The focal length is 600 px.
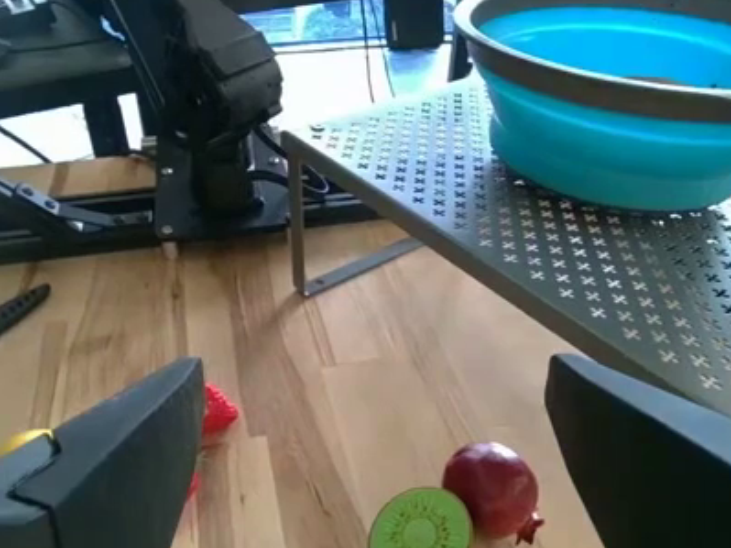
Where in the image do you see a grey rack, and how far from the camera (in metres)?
(649, 294), 0.266 metres

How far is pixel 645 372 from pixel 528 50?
23.6 cm

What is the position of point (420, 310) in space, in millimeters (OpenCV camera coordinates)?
(41, 28, 458)

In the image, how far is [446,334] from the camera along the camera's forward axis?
0.439 meters

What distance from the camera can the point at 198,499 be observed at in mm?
323

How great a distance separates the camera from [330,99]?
8.334 ft

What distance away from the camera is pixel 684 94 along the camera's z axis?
23.9 cm

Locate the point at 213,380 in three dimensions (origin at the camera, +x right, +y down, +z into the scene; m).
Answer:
(-0.102, 0.071, 0.392)

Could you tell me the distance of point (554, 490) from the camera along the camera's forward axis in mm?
340

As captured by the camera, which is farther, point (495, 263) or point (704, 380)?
point (495, 263)

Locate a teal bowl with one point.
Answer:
(658, 81)

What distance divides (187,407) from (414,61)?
306.4 centimetres

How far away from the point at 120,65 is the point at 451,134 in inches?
20.19

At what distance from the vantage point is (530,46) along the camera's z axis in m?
0.385

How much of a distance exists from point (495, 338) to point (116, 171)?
426 mm

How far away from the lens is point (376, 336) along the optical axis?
1.423 ft

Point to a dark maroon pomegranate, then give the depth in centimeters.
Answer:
[491,484], 29.8 centimeters

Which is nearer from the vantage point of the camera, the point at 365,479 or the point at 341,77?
the point at 365,479

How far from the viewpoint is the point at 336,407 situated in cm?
38.0

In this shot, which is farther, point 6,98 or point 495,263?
point 6,98
